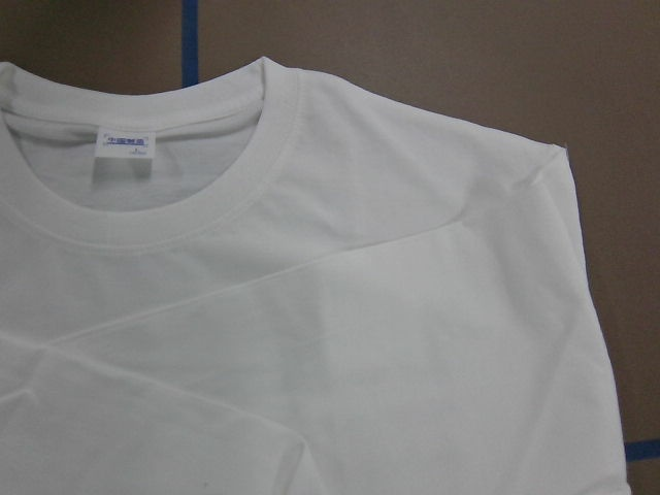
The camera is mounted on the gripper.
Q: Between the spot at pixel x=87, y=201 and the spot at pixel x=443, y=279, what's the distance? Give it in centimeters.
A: 20.7cm.
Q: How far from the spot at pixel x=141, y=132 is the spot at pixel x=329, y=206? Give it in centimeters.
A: 11.8cm.
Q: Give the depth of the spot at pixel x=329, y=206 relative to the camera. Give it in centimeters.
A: 28.5cm.
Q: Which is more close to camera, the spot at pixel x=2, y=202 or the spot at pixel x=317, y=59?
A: The spot at pixel x=2, y=202.
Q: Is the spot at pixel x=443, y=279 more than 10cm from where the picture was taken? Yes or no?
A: Yes.
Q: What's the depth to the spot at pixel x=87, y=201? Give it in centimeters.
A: 26.6cm.
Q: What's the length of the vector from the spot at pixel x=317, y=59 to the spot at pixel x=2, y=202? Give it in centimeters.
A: 20.5cm.
